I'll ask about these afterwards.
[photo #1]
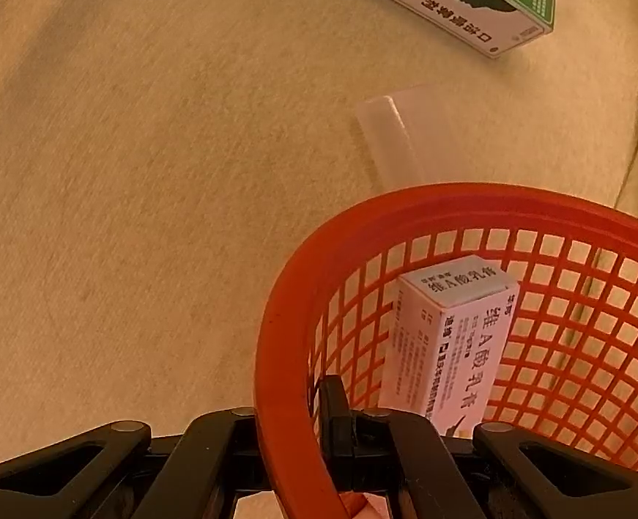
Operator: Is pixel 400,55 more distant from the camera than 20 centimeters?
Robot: Yes.
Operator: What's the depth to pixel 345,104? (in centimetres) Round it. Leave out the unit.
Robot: 27
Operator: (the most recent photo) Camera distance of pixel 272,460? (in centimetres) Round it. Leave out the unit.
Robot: 9
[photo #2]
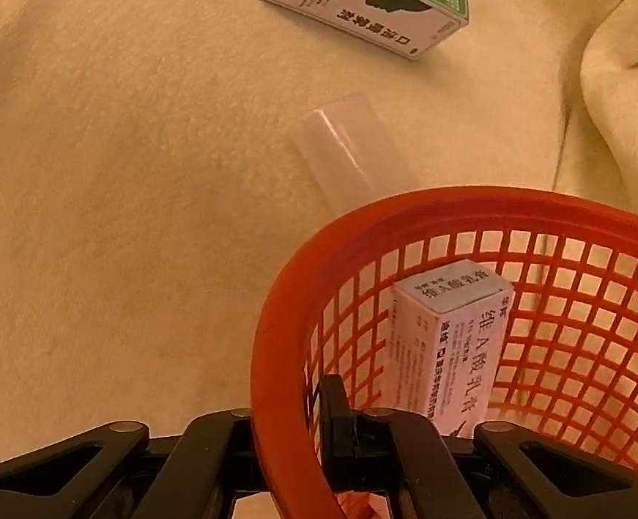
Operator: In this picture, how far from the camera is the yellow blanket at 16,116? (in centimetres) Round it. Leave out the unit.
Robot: 21
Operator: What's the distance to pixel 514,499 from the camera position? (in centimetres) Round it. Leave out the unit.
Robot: 7
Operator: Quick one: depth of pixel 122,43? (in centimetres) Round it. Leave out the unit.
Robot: 24
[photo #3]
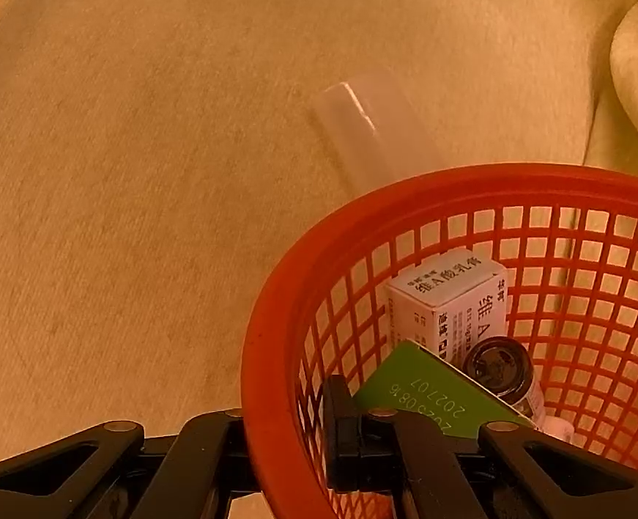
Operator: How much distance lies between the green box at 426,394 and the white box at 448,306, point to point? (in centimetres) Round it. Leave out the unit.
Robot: 5
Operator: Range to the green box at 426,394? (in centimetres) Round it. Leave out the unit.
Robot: 15
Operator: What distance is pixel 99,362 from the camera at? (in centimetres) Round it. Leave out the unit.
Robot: 20
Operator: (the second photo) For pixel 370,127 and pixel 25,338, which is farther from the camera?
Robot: pixel 370,127
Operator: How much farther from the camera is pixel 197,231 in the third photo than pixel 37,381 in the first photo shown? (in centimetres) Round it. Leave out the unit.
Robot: 3
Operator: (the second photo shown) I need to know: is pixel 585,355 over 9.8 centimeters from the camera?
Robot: Yes.
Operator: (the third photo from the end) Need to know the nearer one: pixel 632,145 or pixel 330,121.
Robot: pixel 330,121
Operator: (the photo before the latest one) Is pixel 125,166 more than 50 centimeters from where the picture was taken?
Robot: No.
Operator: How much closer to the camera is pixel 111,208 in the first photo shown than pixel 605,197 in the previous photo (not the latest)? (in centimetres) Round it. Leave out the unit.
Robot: 15
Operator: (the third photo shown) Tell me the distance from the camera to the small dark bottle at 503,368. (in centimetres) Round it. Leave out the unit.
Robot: 19
